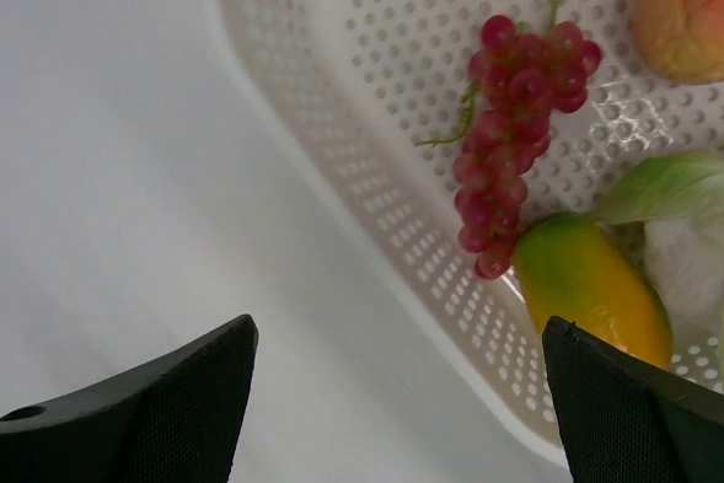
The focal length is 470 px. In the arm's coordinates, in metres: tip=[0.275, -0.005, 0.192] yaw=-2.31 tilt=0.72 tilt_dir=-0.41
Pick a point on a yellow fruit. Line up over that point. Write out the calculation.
Yellow fruit: at (574, 275)
Spot straight below the gripper: (467, 254)
Gap right in the image ≈ 0.061 m
Gap up in the image ≈ -0.003 m
Image right, in the arm's axes = (cos(yaw), sin(yaw)) = (cos(-2.31), sin(-2.31)) = (-0.674, -0.739)
Image up, in the arm's axes = (-sin(yaw), cos(yaw)) = (0.739, -0.674)
Move = gap right × image right + gap up × image up = 0.061 × (-0.674, -0.739) + (-0.003) × (0.739, -0.674) = (-0.043, -0.043) m
Target = tip + move = (0.275, -0.005) + (-0.043, -0.043) = (0.232, -0.048) m
Distance to move = √((-0.043)² + (-0.043)²) = 0.061 m
Lined up already (within 0.02 m)? 0.061 ≥ 0.02, so no
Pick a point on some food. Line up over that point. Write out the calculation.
Food: at (695, 42)
Spot straight below the gripper: (467, 254)
Gap right in the image ≈ 0.102 m
Gap up in the image ≈ 0.102 m
Image right, in the arm's axes = (cos(yaw), sin(yaw)) = (cos(-2.31), sin(-2.31)) = (-0.674, -0.739)
Image up, in the arm's axes = (-sin(yaw), cos(yaw)) = (0.739, -0.674)
Move = gap right × image right + gap up × image up = 0.102 × (-0.674, -0.739) + 0.102 × (0.739, -0.674) = (0.007, -0.144) m
Target = tip + move = (0.275, -0.005) + (0.007, -0.144) = (0.282, -0.149) m
Distance to move = √(0.007² + (-0.144)²) = 0.144 m
Lined up already (within 0.02 m)? 0.144 ≥ 0.02, so no
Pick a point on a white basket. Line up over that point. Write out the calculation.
White basket: at (353, 80)
Spot straight below the gripper: (467, 254)
Gap right in the image ≈ -0.079 m
Gap up in the image ≈ 0.107 m
Image right, in the arm's axes = (cos(yaw), sin(yaw)) = (cos(-2.31), sin(-2.31)) = (-0.674, -0.739)
Image up, in the arm's axes = (-sin(yaw), cos(yaw)) = (0.739, -0.674)
Move = gap right × image right + gap up × image up = -0.079 × (-0.674, -0.739) + 0.107 × (0.739, -0.674) = (0.132, -0.014) m
Target = tip + move = (0.275, -0.005) + (0.132, -0.014) = (0.407, -0.019) m
Distance to move = √(0.132² + (-0.014)²) = 0.133 m
Lined up already (within 0.02 m)? 0.133 ≥ 0.02, so no
